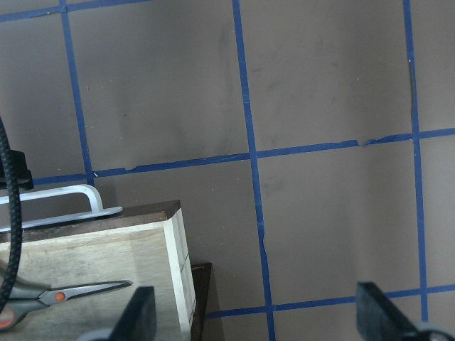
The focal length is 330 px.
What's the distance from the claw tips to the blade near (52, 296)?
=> 30.5 centimeters
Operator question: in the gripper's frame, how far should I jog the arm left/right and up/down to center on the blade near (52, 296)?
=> 21.0 centimeters left, then 10.3 centimeters down
